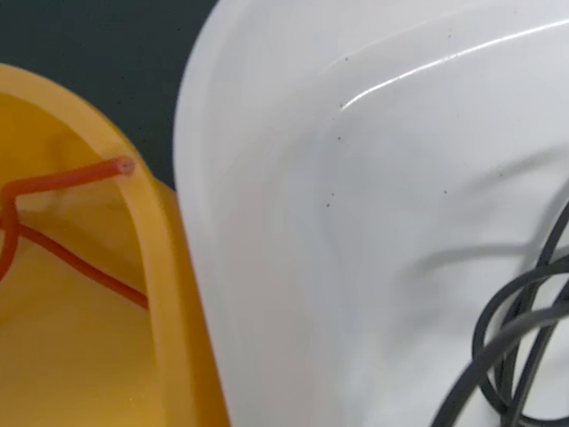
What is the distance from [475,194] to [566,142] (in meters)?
0.033

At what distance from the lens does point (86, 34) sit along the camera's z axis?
20.1 centimetres

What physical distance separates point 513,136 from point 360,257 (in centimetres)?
6.0

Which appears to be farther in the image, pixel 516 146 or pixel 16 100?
pixel 516 146

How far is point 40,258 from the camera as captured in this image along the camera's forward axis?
188 millimetres

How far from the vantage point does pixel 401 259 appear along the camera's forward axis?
0.160 metres

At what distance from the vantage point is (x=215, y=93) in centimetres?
11.6

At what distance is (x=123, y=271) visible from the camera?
0.181 m

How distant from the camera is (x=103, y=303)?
0.182 metres

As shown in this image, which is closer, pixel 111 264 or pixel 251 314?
pixel 251 314

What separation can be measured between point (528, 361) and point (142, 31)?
16.2 centimetres

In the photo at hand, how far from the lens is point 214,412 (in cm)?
11.3

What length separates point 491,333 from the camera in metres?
0.150

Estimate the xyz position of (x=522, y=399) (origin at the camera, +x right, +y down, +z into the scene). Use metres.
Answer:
(0.069, 0.050, 0.142)

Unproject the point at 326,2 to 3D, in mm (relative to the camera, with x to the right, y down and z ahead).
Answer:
(11, -46, 125)

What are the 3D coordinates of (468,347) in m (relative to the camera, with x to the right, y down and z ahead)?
(0.056, 0.038, 0.152)

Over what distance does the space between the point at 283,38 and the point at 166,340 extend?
0.217ft

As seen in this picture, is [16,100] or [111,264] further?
[111,264]

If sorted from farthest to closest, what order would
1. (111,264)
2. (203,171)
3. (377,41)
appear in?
(111,264) > (377,41) > (203,171)

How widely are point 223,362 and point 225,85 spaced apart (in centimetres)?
5.3

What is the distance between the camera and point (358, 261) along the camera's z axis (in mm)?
162

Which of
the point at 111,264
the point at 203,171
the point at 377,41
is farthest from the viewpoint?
the point at 111,264
